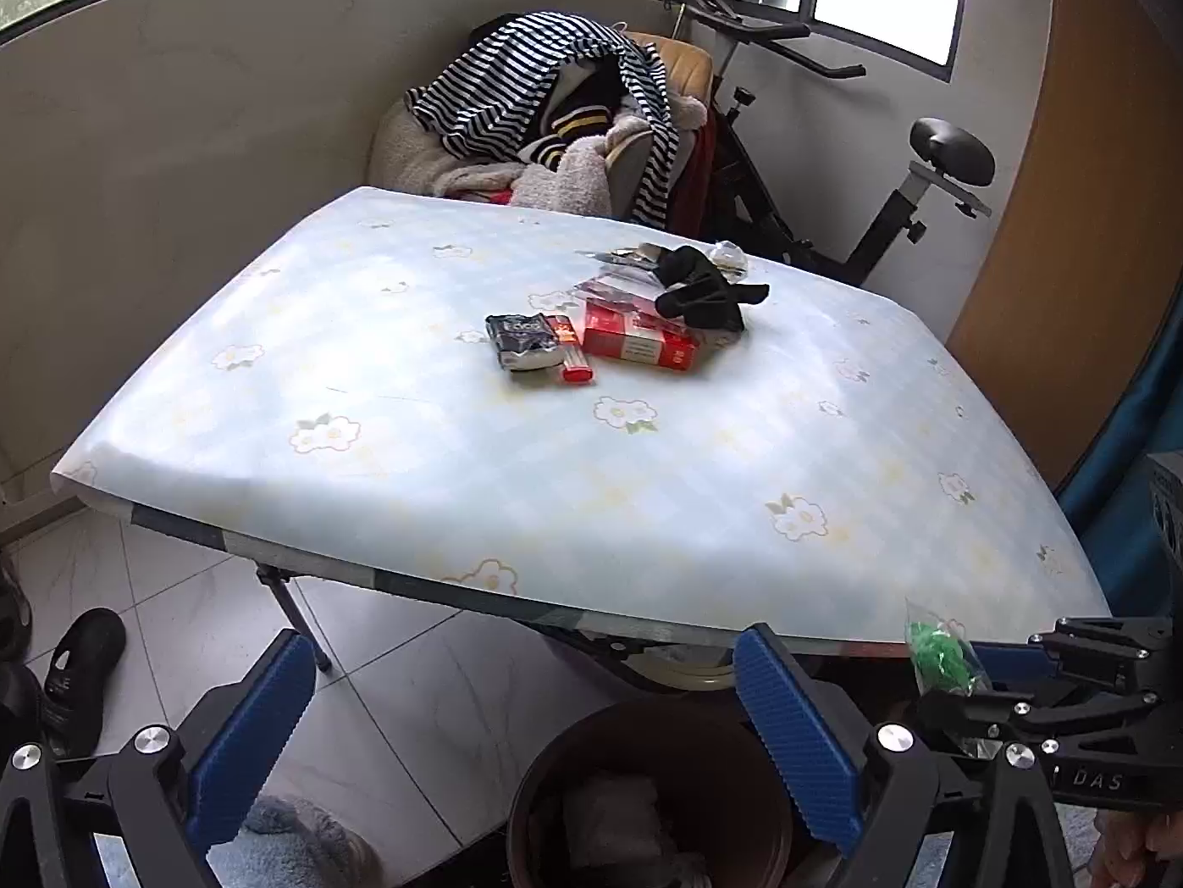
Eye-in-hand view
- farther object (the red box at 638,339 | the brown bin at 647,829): the brown bin
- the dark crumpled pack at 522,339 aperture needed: 48 mm
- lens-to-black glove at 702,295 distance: 393 mm
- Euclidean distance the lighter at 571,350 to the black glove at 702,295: 126 mm
